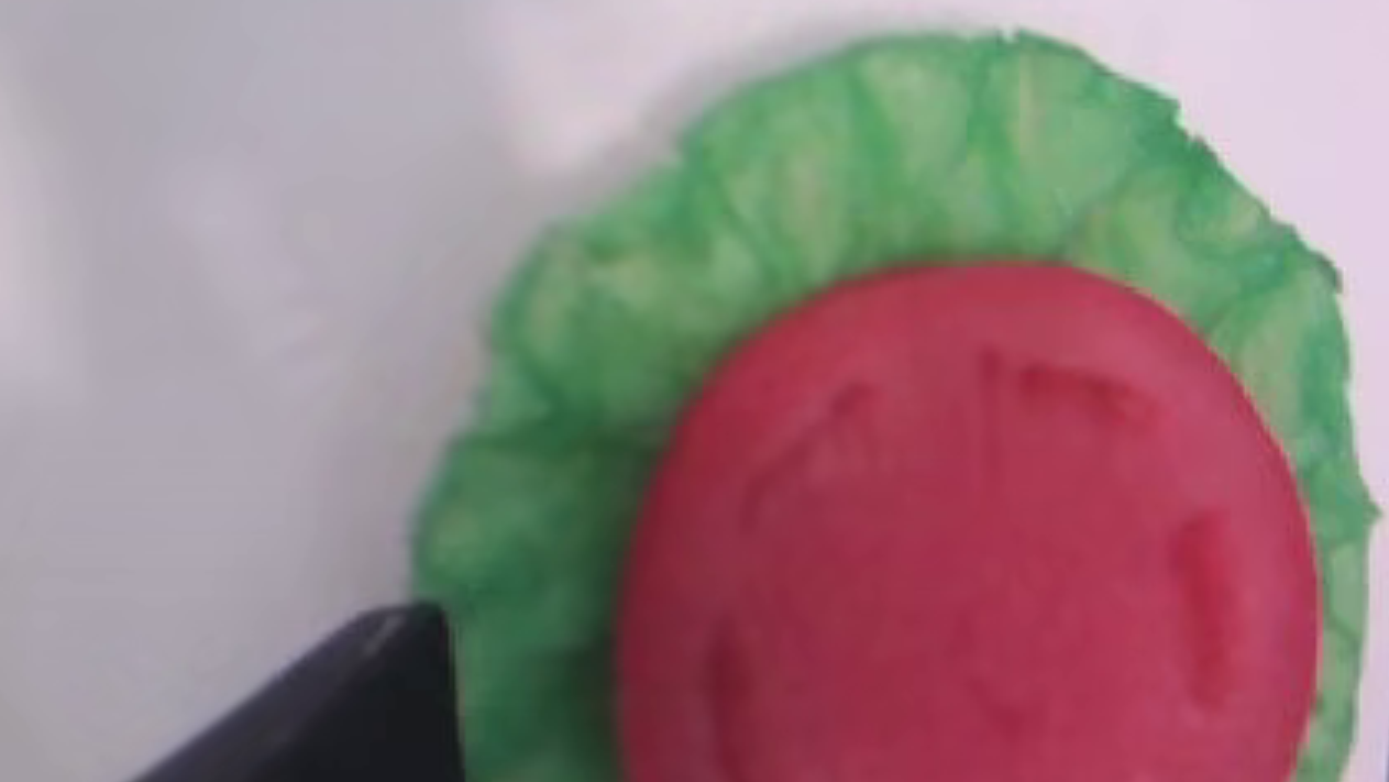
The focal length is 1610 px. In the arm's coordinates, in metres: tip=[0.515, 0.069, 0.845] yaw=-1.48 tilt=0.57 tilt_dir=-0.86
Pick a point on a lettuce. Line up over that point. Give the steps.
Lettuce: pixel (569, 575)
Spot straight below the gripper: (764, 583)
Gap right in the image ≈ -0.014 m
Gap up in the image ≈ -0.002 m
Image right, in the arm's axes = (cos(yaw), sin(yaw)) = (cos(-1.48), sin(-1.48)) = (0.091, -0.996)
Image up, in the arm's axes = (-sin(yaw), cos(yaw)) = (0.996, 0.091)
Move = gap right · image right + gap up · image up = -0.014 · (0.091, -0.996) + (-0.002) · (0.996, 0.091) = (-0.003, 0.014) m
Target = tip + move = (0.515, 0.069) + (-0.003, 0.014) = (0.512, 0.083) m
Length of the move = √((-0.003)² + 0.014²) = 0.014 m
Already lined up (within 0.02 m)? 0.014 < 0.02, so yes
